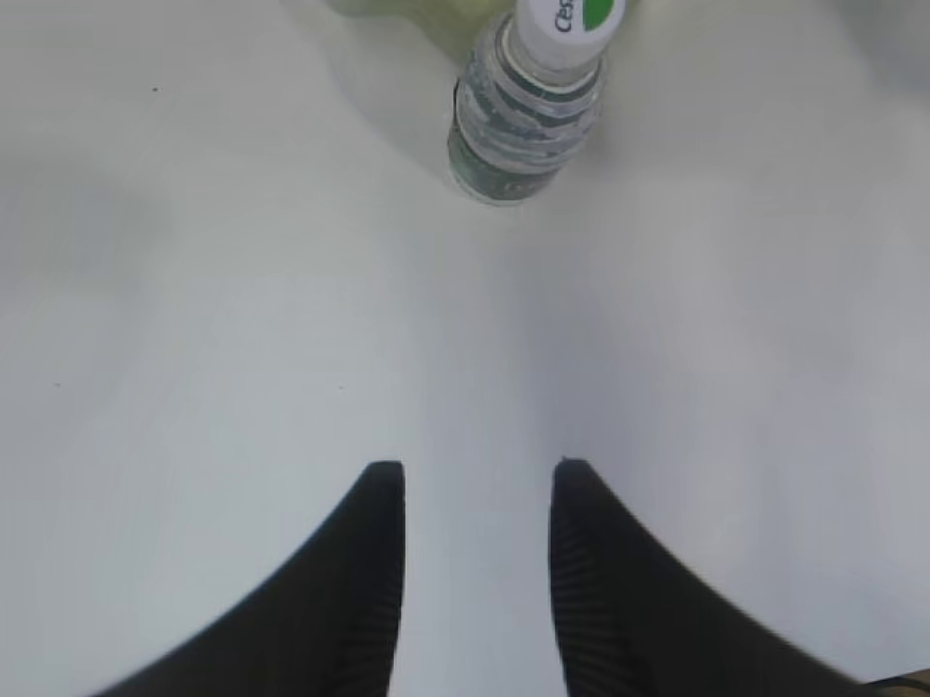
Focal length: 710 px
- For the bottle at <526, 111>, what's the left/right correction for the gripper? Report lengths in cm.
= right by 1.9
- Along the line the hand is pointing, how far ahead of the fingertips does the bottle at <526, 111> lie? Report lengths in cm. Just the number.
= 17.7
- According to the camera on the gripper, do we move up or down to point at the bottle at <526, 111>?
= up
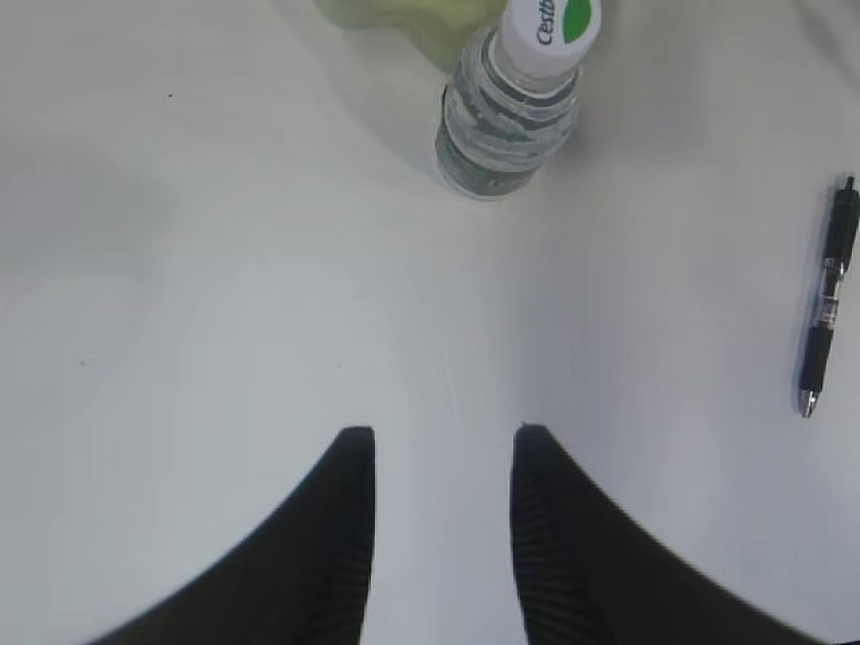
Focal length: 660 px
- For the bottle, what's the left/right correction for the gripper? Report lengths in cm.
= right by 2.9
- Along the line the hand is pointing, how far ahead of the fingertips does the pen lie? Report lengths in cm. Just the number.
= 27.7
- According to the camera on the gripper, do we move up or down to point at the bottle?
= up
